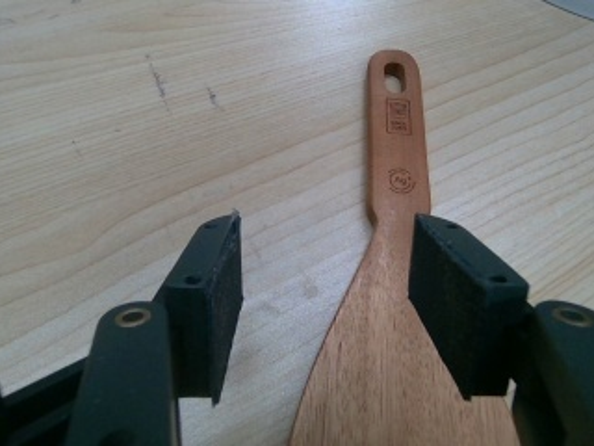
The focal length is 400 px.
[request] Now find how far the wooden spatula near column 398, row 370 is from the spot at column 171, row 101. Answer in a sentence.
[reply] The straight-line distance between the spot at column 171, row 101 and the wooden spatula near column 398, row 370 is 14.8 cm.
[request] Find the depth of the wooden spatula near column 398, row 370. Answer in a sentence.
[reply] Relative to the camera, the wooden spatula near column 398, row 370 sits at a depth of 13.3 cm.
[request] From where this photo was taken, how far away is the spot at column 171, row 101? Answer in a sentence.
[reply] From the viewpoint of this photo, the spot at column 171, row 101 is 18.5 cm away.
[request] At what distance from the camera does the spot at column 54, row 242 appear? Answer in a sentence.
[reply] Relative to the camera, the spot at column 54, row 242 sits at a depth of 15.1 cm.
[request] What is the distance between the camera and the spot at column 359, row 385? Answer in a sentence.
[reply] The spot at column 359, row 385 has a depth from the camera of 13.0 cm.
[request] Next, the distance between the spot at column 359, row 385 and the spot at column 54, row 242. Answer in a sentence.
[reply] Going straight from the spot at column 359, row 385 to the spot at column 54, row 242 covers 12.3 cm.
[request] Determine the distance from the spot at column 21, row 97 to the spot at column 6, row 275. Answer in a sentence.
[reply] The actual distance between the spot at column 21, row 97 and the spot at column 6, row 275 is close to 8.7 cm.
